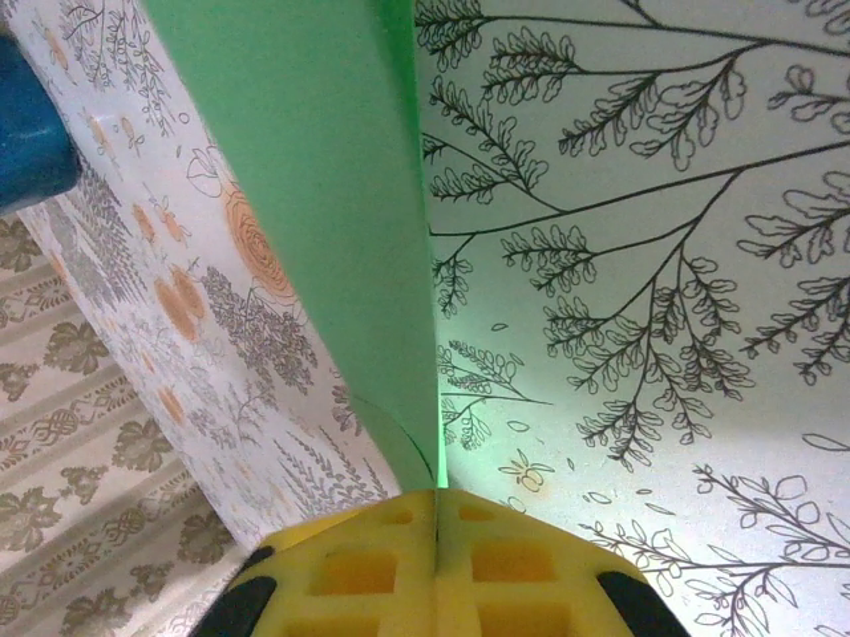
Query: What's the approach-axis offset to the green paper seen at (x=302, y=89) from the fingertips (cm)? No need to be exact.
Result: Approx. 5 centimetres.
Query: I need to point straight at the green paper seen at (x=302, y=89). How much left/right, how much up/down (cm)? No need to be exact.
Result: The move is 3 centimetres left and 7 centimetres up.
